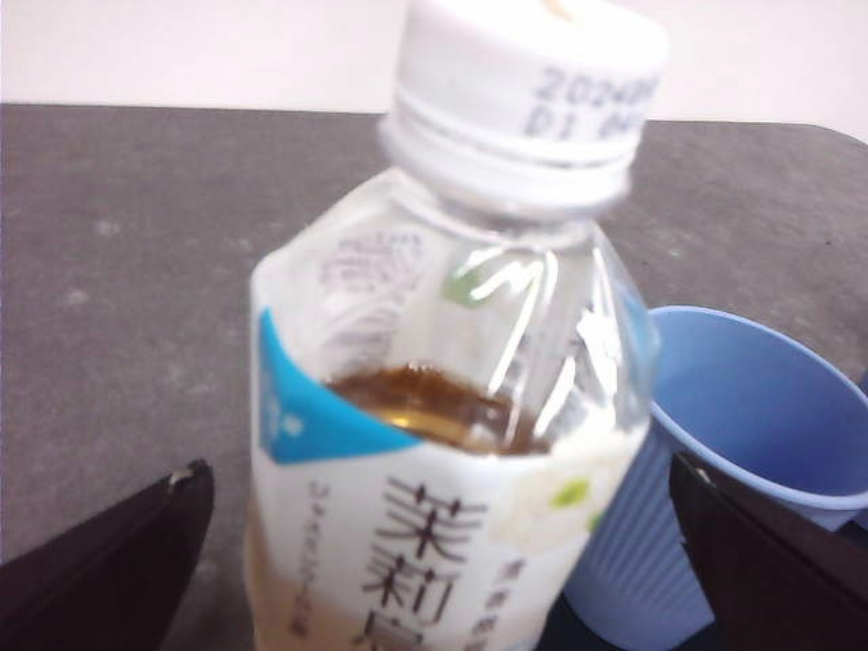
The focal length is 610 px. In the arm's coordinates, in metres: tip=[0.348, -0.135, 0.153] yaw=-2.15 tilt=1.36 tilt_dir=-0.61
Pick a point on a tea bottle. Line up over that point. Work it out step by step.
Tea bottle: at (449, 407)
Where the gripper would land: (449, 474)
Gap right in the picture ≈ -0.005 m
Gap up in the picture ≈ -0.020 m, ignoring height (the point only appears above the landing spot because of the viewpoint)
Picture right, in the arm's axes = (cos(yaw), sin(yaw)) = (cos(-2.15), sin(-2.15)) = (-0.547, -0.837)
Picture up, in the arm's axes = (-sin(yaw), cos(yaw)) = (0.837, -0.547)
Move = gap right · picture right + gap up · picture up = -0.005 · (-0.547, -0.837) + (-0.020) · (0.837, -0.547) = (-0.014, 0.015) m
Goal = tip + move = (0.348, -0.135) + (-0.014, 0.015) = (0.334, -0.120) m
Distance to move = √((-0.014)² + 0.015²) = 0.021 m
Lined up before moving (within 0.02 m)? 0.021 ≥ 0.02, so no
